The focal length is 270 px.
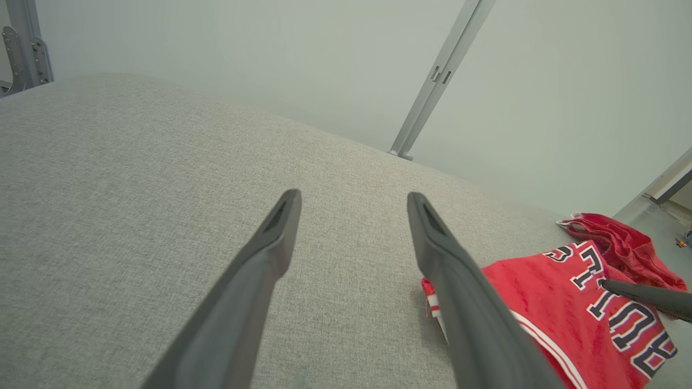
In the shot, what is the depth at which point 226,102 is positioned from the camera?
1.322 feet

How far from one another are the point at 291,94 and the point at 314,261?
0.576m

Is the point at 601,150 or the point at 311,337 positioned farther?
the point at 601,150

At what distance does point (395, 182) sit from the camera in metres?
0.372

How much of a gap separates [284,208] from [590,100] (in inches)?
39.27

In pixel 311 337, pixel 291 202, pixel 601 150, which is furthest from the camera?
pixel 601 150

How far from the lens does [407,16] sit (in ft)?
1.977

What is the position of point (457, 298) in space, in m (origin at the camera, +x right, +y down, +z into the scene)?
(0.028, 0.029, 0.067)

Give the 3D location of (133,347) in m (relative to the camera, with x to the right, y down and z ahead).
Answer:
(-0.120, 0.091, 0.141)

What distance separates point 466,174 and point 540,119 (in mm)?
259

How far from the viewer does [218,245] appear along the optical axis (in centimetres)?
20.3

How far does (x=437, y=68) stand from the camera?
67.2 cm

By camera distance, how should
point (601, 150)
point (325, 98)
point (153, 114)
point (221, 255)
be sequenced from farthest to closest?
point (601, 150) > point (325, 98) > point (153, 114) > point (221, 255)

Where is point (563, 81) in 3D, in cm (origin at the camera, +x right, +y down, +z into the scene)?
(59.4, -28.5, 70.1)

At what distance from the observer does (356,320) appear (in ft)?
0.644

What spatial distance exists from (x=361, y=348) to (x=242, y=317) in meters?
0.153

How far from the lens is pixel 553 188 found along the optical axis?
90.3cm

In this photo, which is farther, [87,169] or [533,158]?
[533,158]

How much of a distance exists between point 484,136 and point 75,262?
882 mm

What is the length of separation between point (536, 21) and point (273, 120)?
68.1cm

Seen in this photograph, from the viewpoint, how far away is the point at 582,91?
2.346 ft

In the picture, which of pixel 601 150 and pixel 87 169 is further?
pixel 601 150

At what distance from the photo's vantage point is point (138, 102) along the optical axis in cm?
32.0
